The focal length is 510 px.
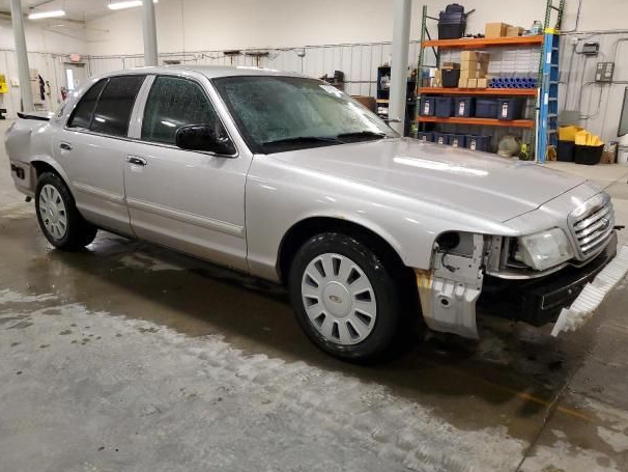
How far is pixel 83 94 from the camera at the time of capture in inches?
149

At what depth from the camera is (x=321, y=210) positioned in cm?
235

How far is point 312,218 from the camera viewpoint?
8.02 feet

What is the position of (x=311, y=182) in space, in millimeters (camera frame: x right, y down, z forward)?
(-12, -257, 2420)

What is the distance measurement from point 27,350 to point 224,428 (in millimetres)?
1271

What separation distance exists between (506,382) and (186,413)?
1.47 meters

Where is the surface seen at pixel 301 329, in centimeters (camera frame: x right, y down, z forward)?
(-7, 53, 288)

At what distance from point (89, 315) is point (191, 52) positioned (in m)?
16.3

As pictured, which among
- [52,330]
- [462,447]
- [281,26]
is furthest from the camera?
[281,26]

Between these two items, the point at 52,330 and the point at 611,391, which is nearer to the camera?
the point at 611,391

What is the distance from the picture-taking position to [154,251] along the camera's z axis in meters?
4.26

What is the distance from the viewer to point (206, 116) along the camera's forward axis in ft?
9.58

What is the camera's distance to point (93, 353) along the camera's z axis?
102 inches

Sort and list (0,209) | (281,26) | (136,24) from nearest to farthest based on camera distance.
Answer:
(0,209), (281,26), (136,24)

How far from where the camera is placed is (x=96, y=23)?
21912mm

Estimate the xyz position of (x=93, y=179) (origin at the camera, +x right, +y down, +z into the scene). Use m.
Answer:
(-1.53, -0.39, 3.54)

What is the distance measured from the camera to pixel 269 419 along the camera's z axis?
2069mm

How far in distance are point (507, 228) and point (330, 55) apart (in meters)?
12.7

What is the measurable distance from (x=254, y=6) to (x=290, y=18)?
1574 mm

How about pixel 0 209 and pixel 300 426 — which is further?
pixel 0 209

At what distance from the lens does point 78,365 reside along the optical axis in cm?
247

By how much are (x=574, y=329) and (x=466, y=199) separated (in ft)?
2.23

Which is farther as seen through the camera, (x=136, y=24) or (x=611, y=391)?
(x=136, y=24)
